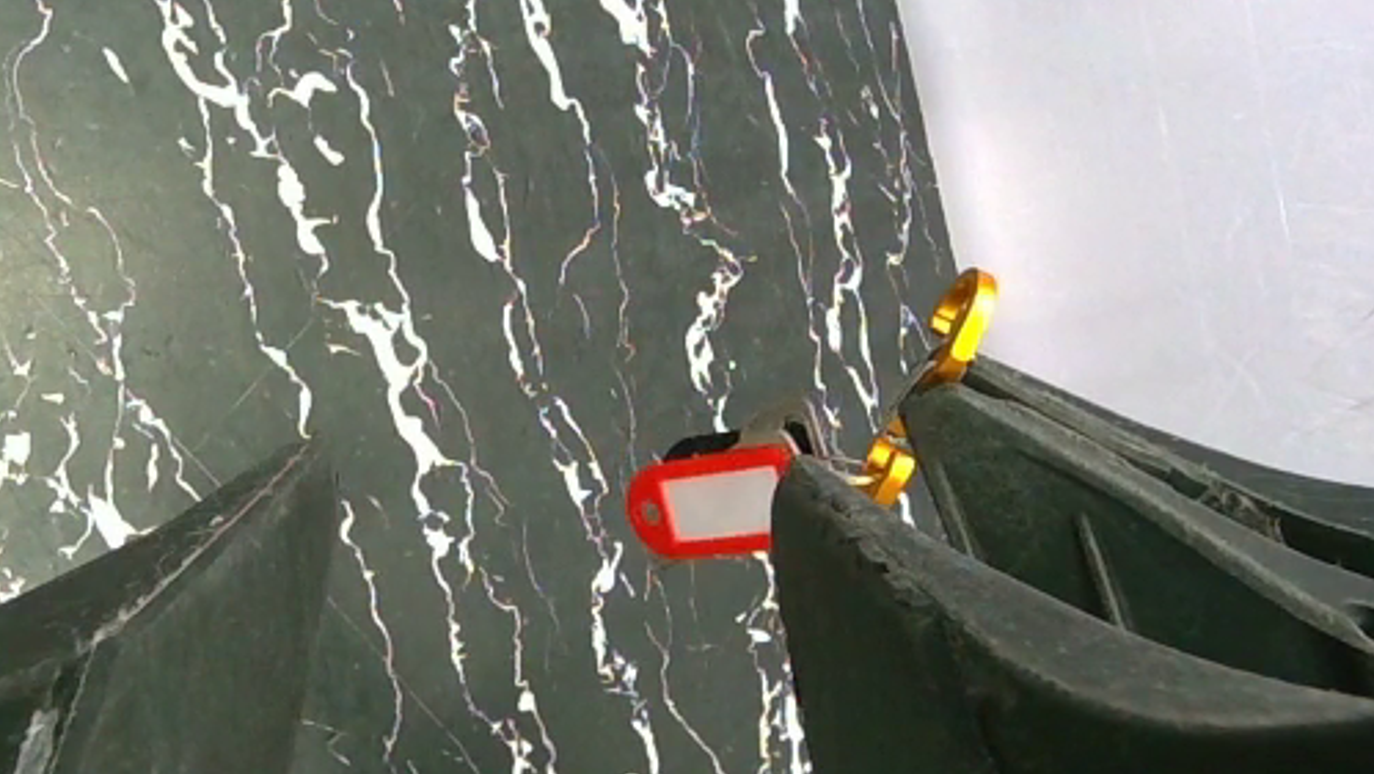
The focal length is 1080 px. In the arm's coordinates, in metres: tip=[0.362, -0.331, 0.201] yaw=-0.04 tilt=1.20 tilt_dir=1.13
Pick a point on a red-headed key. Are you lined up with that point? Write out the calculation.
Red-headed key: pixel (709, 499)
Where the gripper would land if it went straight down: (56, 485)
Gap right in the picture: about 0.079 m
Gap up in the picture: about -0.003 m
Picture right, in the arm's axes = (cos(yaw), sin(yaw)) = (cos(-0.04), sin(-0.04)) = (0.999, -0.040)
Picture up, in the arm's axes = (-sin(yaw), cos(yaw)) = (0.040, 0.999)
Move = gap right * picture right + gap up * picture up = 0.079 * (0.999, -0.040) + (-0.003) * (0.040, 0.999) = (0.079, -0.006) m
Goal = tip + move = (0.362, -0.331) + (0.079, -0.006) = (0.441, -0.337) m
Distance to move = sqrt(0.079^2 + (-0.006)^2) = 0.079 m
Lined up (within 0.02 m)? 0.079 >= 0.02, so no
